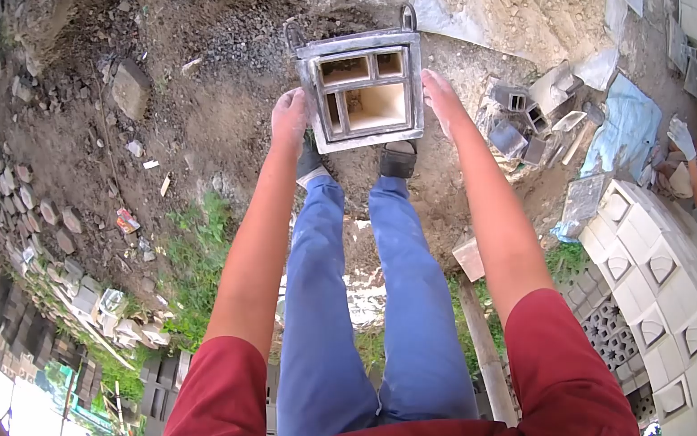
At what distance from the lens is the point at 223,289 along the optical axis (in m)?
0.308

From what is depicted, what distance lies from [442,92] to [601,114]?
0.821 metres

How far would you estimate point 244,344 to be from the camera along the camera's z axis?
0.811 feet

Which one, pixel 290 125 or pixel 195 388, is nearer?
pixel 195 388

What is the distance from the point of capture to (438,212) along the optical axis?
40.62 inches

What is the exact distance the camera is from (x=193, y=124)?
0.818m

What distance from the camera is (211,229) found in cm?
87.0

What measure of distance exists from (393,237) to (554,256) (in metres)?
1.223

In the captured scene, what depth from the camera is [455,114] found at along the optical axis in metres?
0.426

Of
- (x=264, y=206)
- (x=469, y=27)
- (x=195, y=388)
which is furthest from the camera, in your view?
(x=469, y=27)

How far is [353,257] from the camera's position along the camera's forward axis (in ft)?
3.775

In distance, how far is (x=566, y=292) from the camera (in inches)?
49.54

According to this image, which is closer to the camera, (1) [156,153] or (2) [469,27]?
(2) [469,27]

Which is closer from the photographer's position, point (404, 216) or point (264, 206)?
point (264, 206)

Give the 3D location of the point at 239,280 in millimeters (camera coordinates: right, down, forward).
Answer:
(-131, 74, 308)

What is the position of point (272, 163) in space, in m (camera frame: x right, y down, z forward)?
(-0.118, -0.084, 0.410)

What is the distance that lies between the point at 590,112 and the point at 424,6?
712mm

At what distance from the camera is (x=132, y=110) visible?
79.0 centimetres

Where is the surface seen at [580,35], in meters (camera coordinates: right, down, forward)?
(0.746, -0.599, 0.501)

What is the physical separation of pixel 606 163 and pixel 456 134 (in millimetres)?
1060

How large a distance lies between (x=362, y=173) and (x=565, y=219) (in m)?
1.056

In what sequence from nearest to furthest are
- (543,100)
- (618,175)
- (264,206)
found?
(264,206) < (543,100) < (618,175)

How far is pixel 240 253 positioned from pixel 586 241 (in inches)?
64.35
